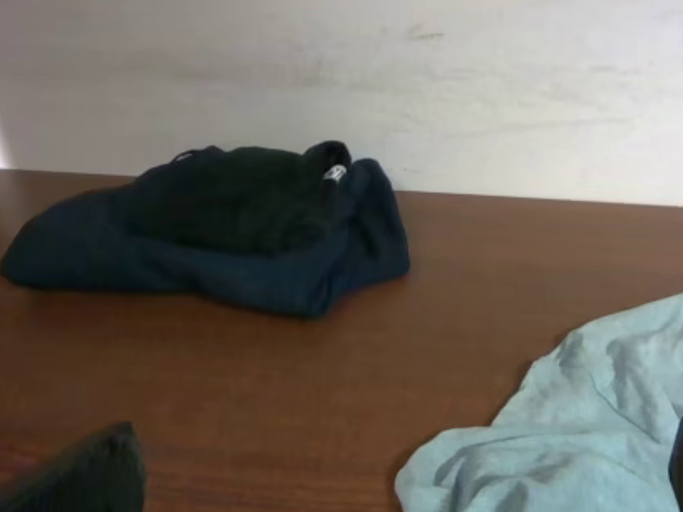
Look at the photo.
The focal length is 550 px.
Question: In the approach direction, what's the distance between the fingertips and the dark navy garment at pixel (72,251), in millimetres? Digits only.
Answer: 299

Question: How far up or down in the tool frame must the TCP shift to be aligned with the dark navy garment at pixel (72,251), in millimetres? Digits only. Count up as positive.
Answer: -106

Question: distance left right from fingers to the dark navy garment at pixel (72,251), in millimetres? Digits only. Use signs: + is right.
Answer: -258

